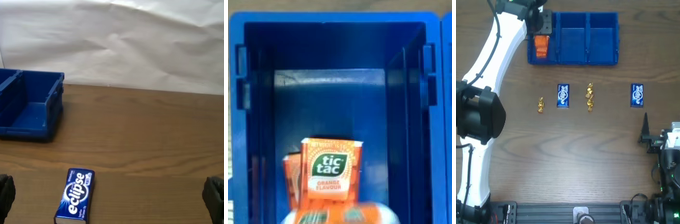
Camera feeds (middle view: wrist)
> Camera-to-pixel x=294, y=89 range (centimeters)?
~23.1 centimeters
> What's the z-distance of pixel x=354, y=178 from the camera (centimeters)?
~19.4 centimeters
> Can you tell how far pixel x=414, y=121 is from the camera (centimeters)?
~17.2 centimeters
> Give the depth of pixel x=367, y=119 relative to the camera. Use centimeters.
~23.2 centimeters
> Can you tell how far pixel x=268, y=98 is from the camera (centimeters)?
~20.7 centimeters
> Pixel x=323, y=122 is how far from the camera (centimeters)?
~23.0 centimeters
> How far apart, point to point, are pixel x=268, y=98 and pixel x=367, y=119 (centimeters)?
~7.3 centimeters
> Range to pixel x=316, y=18 (centimeters)?
~15.8 centimeters
